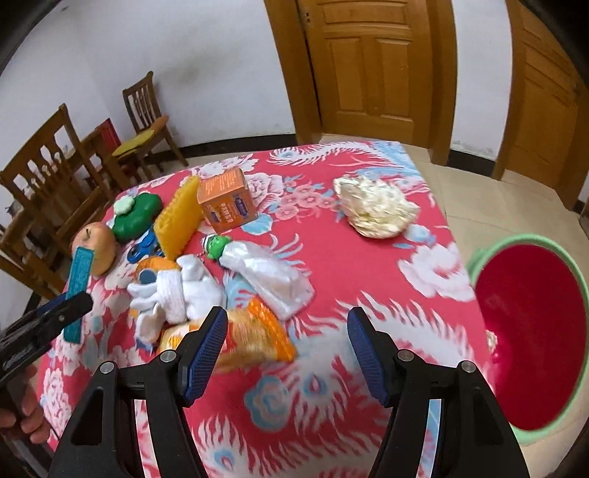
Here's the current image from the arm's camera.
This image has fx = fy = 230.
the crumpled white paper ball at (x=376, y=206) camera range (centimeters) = 17.0
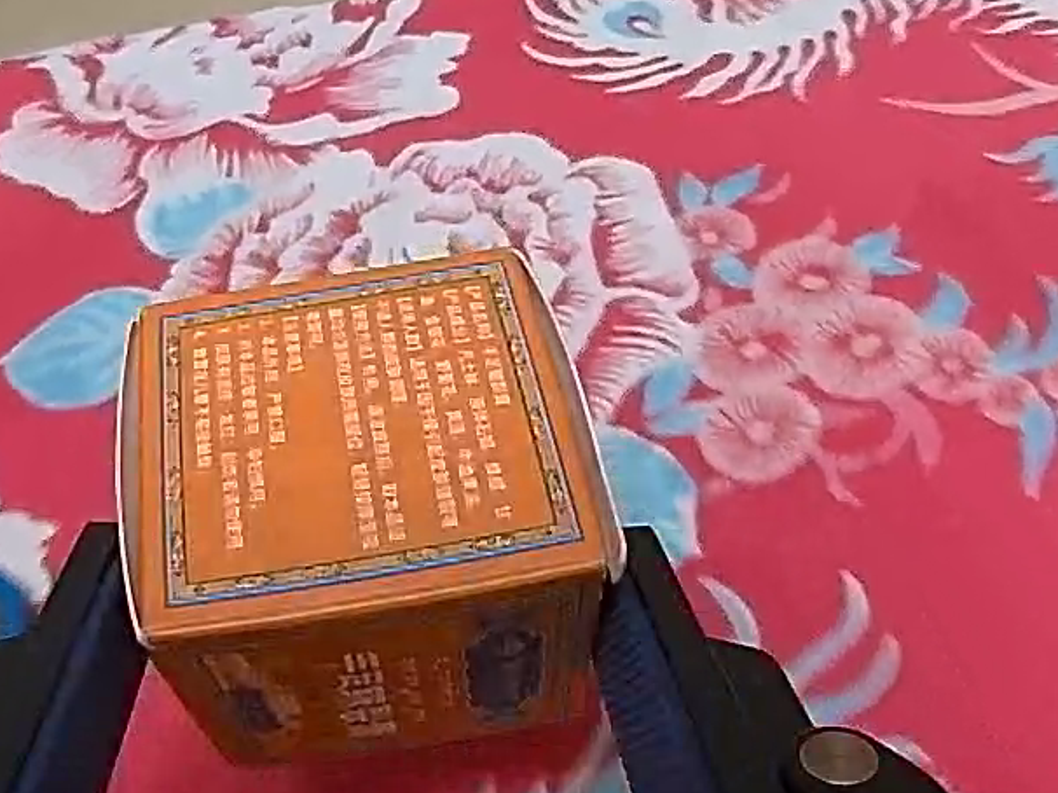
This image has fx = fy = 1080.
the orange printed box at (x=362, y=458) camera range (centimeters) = 10.8
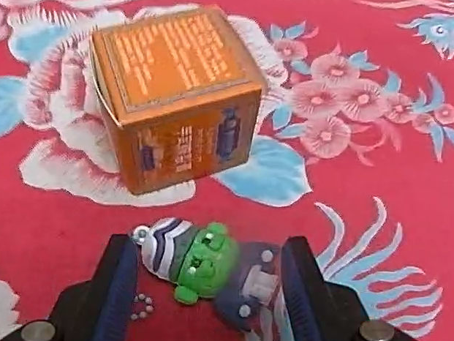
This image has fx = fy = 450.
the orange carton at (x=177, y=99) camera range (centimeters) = 13.4
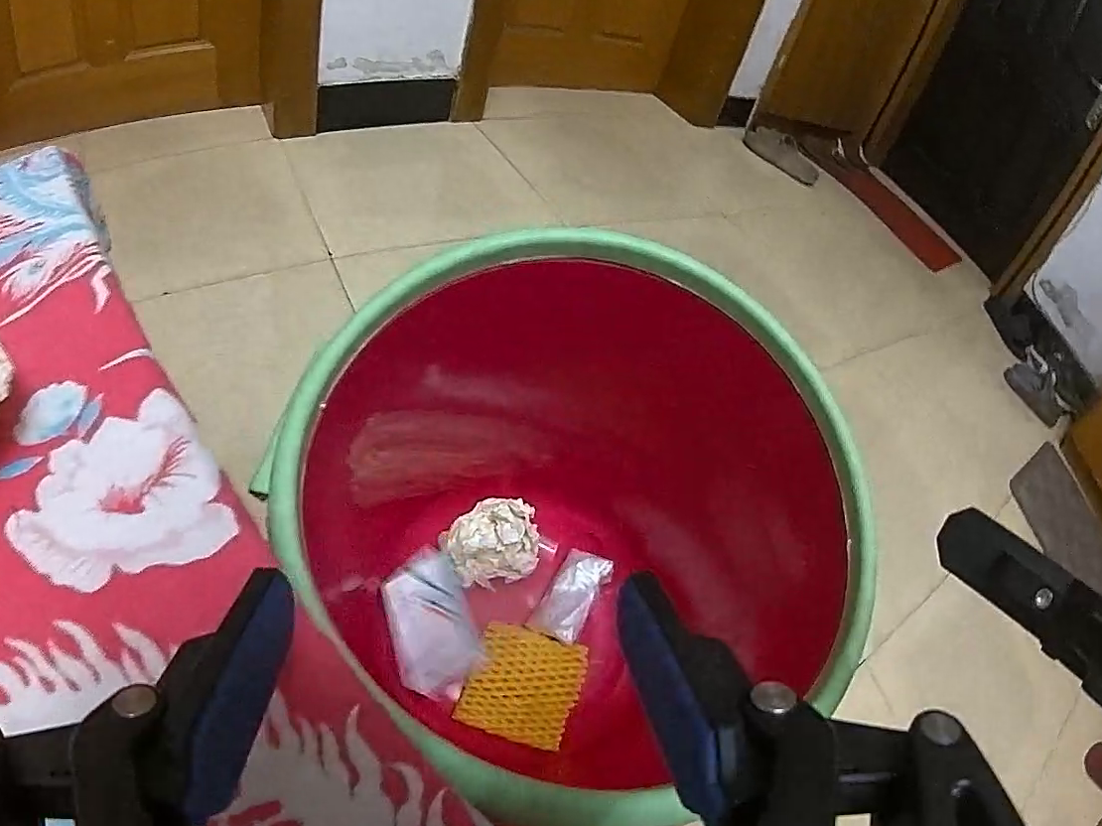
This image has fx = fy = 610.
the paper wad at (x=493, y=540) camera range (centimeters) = 41.5
